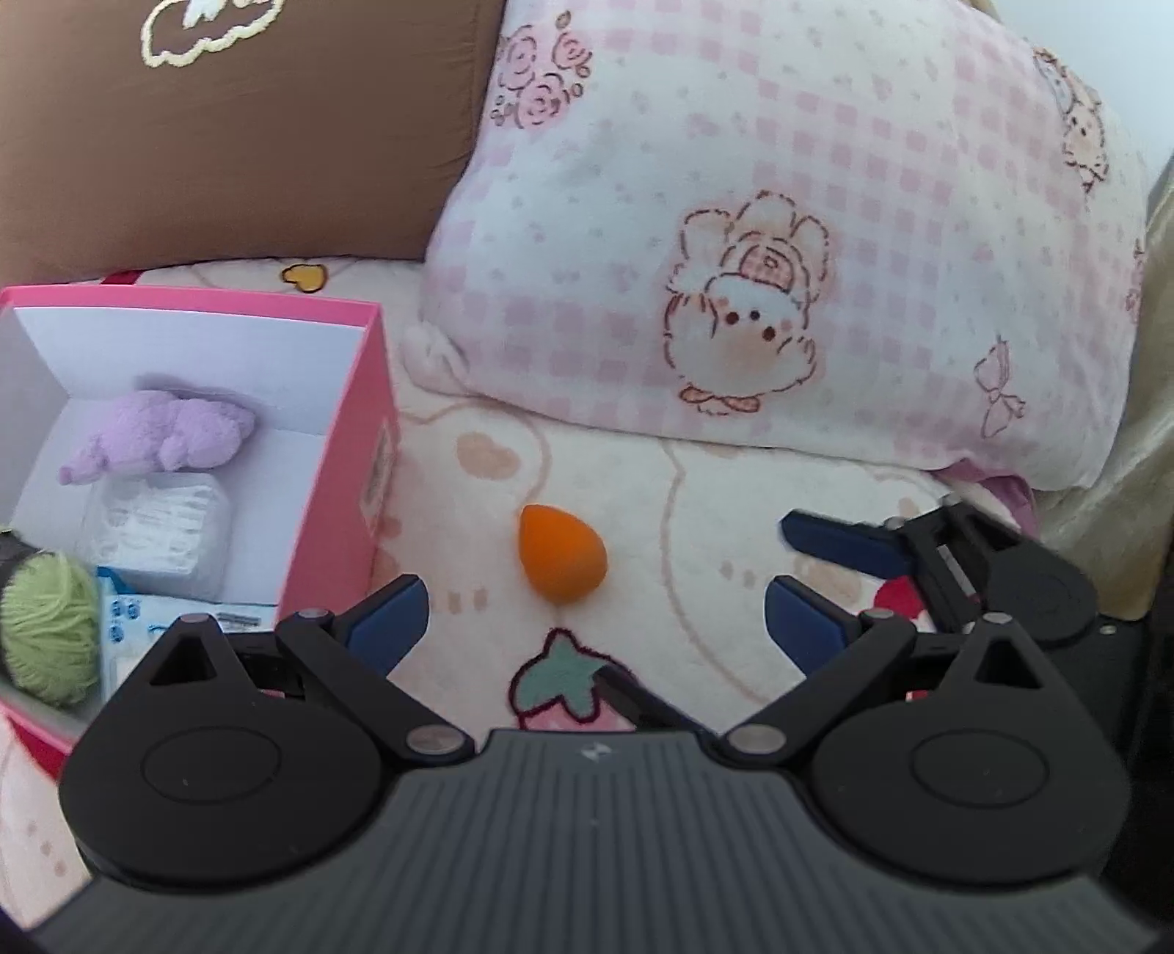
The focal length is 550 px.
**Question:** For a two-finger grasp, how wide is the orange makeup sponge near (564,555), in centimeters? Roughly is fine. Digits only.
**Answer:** 4

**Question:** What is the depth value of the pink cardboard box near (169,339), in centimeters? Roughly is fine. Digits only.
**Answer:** 22

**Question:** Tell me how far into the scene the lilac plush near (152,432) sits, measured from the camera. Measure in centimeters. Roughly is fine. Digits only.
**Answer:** 22

